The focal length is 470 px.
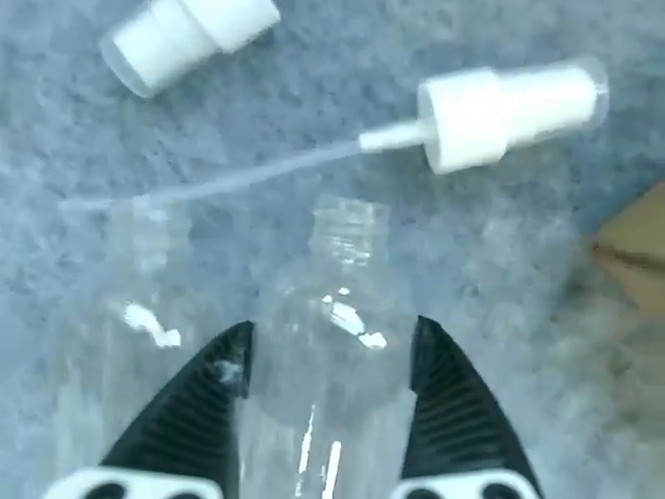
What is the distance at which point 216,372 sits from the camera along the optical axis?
99mm

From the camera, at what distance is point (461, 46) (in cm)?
12.3

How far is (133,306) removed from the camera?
0.457 ft

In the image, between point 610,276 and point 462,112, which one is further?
point 610,276

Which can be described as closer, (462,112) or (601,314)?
(462,112)

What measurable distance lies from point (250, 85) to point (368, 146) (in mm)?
36

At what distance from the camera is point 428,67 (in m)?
0.124

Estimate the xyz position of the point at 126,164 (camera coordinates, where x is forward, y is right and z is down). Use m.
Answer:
(0.133, -0.062, -0.024)

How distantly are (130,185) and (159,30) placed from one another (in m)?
0.044

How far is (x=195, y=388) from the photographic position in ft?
0.306

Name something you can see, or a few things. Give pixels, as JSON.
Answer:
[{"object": "clear bottle", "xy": [333, 301]}]

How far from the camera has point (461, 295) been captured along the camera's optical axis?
5.23 inches

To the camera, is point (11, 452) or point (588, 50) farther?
point (11, 452)

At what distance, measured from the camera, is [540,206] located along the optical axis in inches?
5.02

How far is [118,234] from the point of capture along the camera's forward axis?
13.6cm

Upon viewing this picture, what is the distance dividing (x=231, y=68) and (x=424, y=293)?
8.2cm

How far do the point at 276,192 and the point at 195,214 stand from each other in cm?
2.4

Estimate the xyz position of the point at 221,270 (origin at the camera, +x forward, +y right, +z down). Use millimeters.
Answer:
(136, -36, 6)
